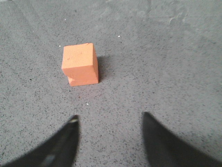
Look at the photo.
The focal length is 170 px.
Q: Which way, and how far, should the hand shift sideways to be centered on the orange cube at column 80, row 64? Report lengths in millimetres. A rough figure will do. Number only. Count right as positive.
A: -59
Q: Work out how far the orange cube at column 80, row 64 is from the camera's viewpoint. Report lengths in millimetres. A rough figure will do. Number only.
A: 314
